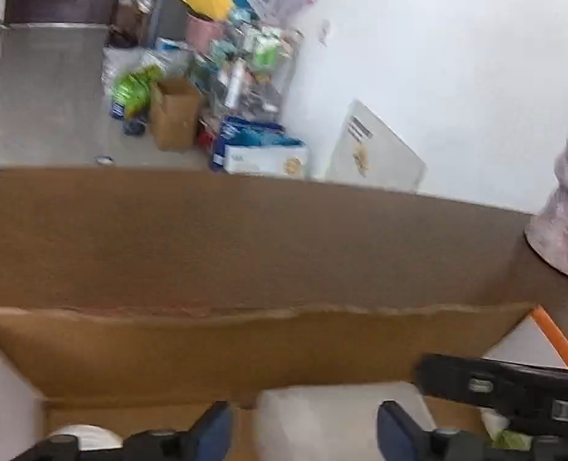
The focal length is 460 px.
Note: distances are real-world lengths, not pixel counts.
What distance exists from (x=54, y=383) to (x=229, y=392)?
0.090m

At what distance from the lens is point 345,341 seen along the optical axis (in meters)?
0.225

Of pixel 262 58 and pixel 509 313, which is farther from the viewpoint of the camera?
pixel 262 58

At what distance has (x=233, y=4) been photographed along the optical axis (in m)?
2.049

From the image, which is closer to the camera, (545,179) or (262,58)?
(545,179)

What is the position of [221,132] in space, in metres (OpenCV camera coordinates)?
(-0.255, -0.401, 1.823)

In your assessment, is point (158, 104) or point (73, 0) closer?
point (158, 104)

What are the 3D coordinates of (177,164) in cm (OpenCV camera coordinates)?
(-46.4, -29.5, 194.9)

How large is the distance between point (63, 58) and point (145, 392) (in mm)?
3448

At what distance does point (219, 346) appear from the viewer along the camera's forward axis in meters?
0.202

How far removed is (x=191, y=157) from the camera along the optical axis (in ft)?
6.687

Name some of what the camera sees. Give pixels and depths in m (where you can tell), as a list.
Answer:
- small white round lid [83, 438]
- orange-edged cardboard box [211, 347]: 0.200 m
- translucent white plastic container [331, 450]: 0.178 m

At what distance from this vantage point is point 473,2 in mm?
955

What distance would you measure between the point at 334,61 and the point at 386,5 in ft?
1.044

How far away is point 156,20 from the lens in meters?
2.520

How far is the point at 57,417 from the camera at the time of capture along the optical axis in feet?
0.618

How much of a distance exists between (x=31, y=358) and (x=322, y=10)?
5.808 ft

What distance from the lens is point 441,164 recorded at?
3.458 feet
